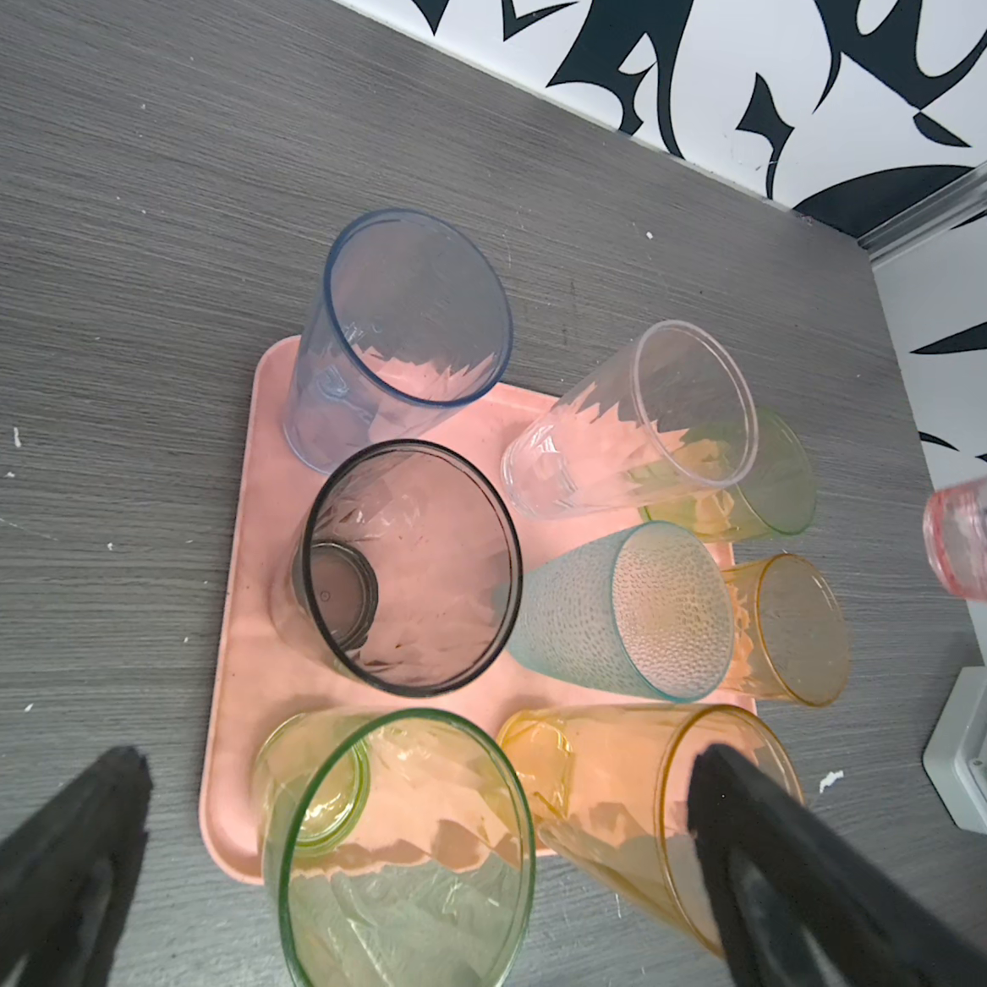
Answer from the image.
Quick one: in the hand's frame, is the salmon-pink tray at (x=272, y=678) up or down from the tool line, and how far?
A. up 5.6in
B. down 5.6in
B.
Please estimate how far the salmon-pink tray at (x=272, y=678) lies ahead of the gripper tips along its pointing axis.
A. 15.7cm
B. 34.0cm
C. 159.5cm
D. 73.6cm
A.
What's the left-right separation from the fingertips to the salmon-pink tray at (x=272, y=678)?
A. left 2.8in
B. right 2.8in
A.
